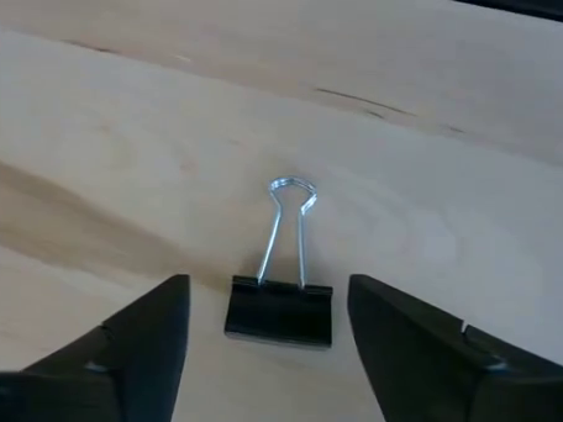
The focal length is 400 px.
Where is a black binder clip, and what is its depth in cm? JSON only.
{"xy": [278, 307], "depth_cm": 13.1}
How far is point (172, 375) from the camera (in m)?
0.09
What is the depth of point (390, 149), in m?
0.14
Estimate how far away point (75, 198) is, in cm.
14.7
